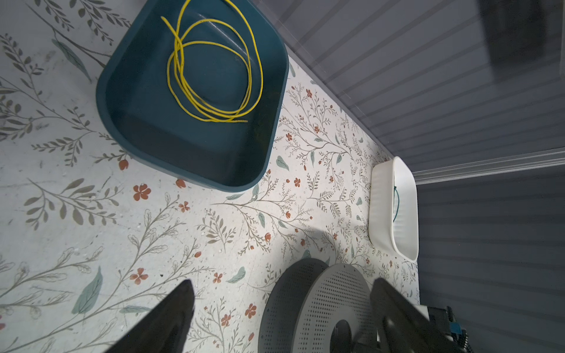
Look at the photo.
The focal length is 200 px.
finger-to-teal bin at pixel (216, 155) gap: 21.1 centimeters.
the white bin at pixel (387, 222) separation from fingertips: 44.1 centimeters.
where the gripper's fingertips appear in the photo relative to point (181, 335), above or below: Above.
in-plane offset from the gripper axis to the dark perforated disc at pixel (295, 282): 2.2 centimeters right; 19.2 centimeters down.
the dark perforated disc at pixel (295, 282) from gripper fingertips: 24.4 centimeters.
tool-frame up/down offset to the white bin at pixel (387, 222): 20.7 centimeters down.
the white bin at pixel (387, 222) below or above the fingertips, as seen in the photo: Above.
